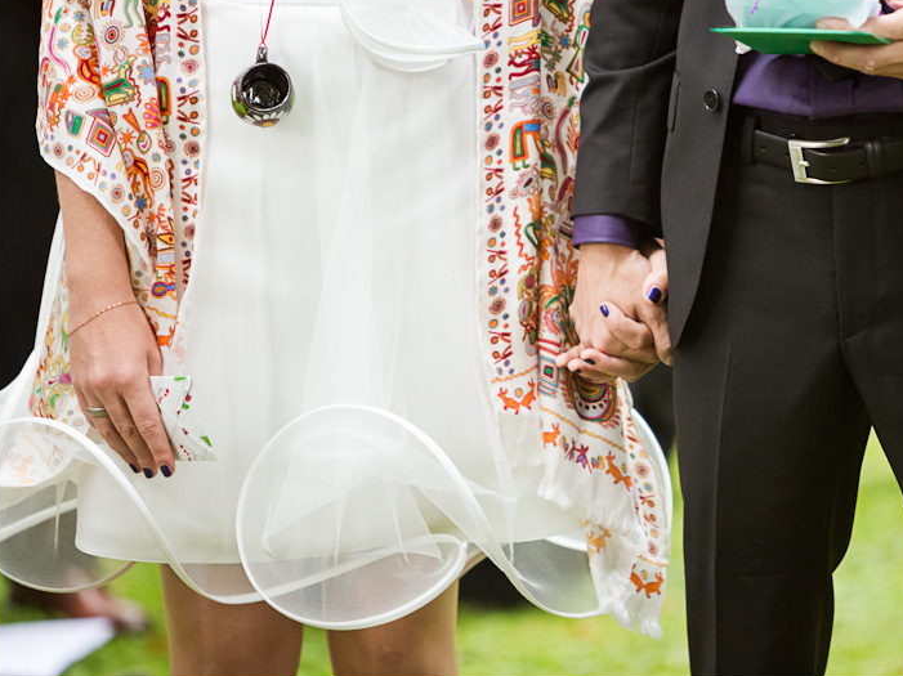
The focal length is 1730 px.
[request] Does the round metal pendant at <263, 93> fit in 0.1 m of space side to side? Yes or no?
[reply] Yes.
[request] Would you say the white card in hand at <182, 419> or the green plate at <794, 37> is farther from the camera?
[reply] The white card in hand.
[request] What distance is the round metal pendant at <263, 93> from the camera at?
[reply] 1.5 m.
